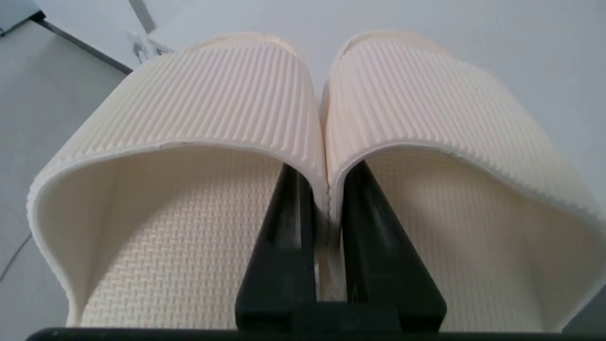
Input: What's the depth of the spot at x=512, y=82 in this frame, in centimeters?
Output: about 30.9cm
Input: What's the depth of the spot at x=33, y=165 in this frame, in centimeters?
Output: about 127.1cm
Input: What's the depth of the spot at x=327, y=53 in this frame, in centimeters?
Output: about 35.7cm
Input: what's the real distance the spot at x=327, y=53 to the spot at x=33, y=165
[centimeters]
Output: about 146.7cm
